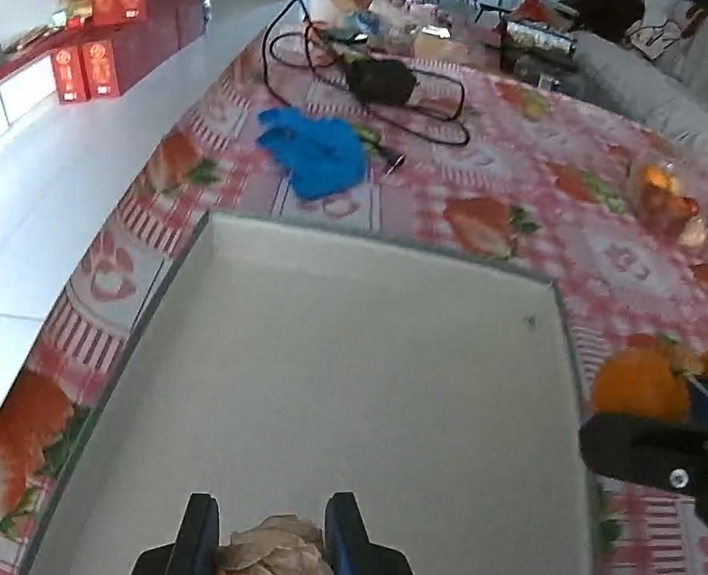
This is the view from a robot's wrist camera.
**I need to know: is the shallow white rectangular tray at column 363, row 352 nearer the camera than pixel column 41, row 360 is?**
No

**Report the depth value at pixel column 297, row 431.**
Approximately 21.4 centimeters

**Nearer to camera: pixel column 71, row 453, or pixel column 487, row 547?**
Pixel column 71, row 453

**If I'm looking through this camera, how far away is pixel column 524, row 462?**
Approximately 21.8 centimeters

